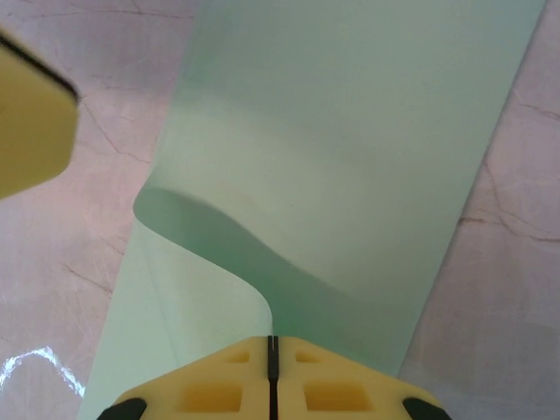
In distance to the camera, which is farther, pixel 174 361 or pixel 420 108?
pixel 174 361

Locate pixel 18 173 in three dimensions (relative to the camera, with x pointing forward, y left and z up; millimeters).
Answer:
(63, 44, 6)

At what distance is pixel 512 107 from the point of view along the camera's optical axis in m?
0.092

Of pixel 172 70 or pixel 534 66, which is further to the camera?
pixel 172 70

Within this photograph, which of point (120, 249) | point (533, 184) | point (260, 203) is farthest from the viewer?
point (120, 249)

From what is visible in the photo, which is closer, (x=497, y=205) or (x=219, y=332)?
(x=497, y=205)

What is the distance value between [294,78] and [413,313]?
0.239ft

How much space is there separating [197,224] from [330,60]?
64 mm

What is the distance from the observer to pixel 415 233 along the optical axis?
99 millimetres

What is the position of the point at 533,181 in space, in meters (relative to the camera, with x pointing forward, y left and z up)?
(0.090, -0.058, 0.007)

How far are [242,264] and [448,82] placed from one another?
0.245 ft

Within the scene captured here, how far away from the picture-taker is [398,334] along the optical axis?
0.099 meters

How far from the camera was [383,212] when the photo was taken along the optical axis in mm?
102

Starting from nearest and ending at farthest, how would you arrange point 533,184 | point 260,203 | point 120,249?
point 533,184, point 260,203, point 120,249

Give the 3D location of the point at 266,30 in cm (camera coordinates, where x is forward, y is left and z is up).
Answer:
(11.8, 0.4, 5.5)

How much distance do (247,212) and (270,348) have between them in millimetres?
47

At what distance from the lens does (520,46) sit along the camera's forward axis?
92 mm

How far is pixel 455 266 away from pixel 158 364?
3.83 inches

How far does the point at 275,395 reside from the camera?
64 mm

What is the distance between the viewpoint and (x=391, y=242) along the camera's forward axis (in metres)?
0.101

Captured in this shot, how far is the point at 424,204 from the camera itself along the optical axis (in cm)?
9.8

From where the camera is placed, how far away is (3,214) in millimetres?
161

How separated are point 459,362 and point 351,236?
0.040 meters
